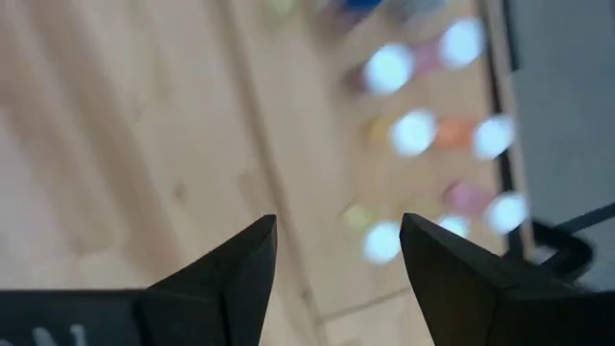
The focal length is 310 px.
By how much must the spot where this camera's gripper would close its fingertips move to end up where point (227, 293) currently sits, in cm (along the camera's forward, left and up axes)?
(-4.9, 2.7, -0.5)

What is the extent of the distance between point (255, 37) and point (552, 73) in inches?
60.56

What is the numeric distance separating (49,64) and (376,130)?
267 mm

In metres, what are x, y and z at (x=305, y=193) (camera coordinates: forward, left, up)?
(0.256, 0.006, -0.016)

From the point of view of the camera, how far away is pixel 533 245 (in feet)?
1.21

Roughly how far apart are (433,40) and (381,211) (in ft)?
0.46

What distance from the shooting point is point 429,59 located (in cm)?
21.4

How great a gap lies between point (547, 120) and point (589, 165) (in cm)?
33.3

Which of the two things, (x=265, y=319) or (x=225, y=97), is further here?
(x=265, y=319)

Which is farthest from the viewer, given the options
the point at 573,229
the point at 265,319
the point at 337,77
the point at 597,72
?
the point at 573,229

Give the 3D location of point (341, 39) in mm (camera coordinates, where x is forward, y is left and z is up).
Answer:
(240, -23, 104)

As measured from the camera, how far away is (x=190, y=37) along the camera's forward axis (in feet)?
0.85

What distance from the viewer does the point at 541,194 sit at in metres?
1.39

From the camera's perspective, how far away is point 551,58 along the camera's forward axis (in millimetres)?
1287

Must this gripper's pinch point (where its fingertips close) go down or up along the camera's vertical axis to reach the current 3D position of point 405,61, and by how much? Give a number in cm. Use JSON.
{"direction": "up", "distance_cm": 8.7}

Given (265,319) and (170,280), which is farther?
(265,319)

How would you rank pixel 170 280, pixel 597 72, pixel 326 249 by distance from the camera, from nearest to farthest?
pixel 170 280, pixel 326 249, pixel 597 72

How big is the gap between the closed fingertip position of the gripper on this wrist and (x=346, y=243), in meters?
0.17

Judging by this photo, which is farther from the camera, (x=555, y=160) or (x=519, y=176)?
(x=555, y=160)

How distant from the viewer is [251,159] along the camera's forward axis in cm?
28.8

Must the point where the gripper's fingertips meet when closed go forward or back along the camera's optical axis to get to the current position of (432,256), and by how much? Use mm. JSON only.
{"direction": "back", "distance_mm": 26}

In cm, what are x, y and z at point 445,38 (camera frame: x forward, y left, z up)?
(19.2, -8.3, 8.4)

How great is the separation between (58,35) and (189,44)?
0.10 m

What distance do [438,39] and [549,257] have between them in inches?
12.06

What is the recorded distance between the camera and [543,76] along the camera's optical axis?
129.3cm

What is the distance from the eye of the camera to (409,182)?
0.27 metres

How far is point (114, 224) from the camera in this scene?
274 millimetres
